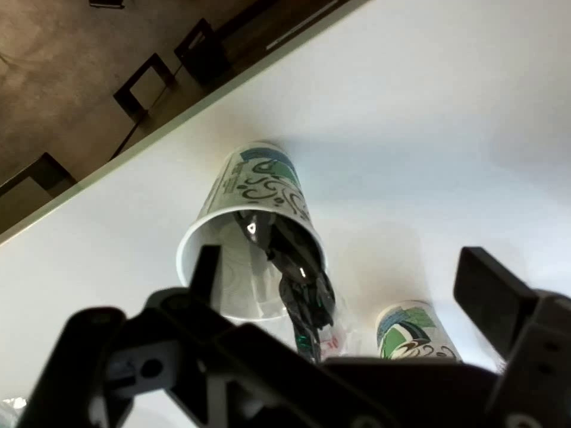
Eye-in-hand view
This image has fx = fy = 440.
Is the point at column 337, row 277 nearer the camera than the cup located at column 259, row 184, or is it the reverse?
the cup located at column 259, row 184

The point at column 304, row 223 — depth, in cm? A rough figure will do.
23 cm

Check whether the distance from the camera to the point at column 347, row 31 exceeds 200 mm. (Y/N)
Y

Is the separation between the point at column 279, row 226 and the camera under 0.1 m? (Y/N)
N

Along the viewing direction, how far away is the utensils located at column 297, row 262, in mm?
233 mm

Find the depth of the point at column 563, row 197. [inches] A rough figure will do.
15 in

